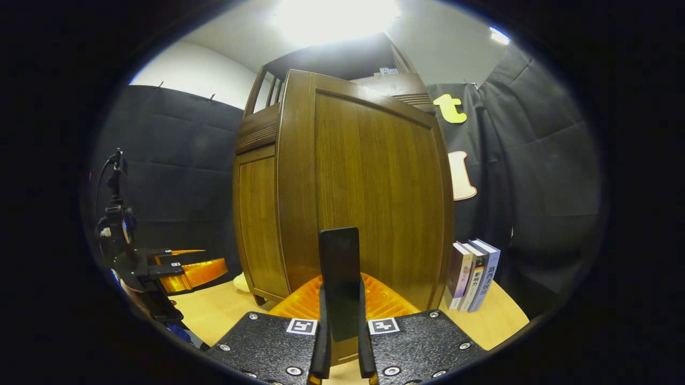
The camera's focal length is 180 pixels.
* **depth of the surface at x=249, y=129:** 424 mm
* **depth of the surface at x=319, y=112:** 176 mm
* **depth of the surface at x=251, y=165:** 412 mm
* **depth of the surface at x=408, y=229:** 226 mm
* **depth of the surface at x=238, y=229:** 425 mm
* **depth of the surface at x=430, y=116:** 259 mm
* **the surface at x=251, y=165 / the surface at x=238, y=229 distance:** 213 mm
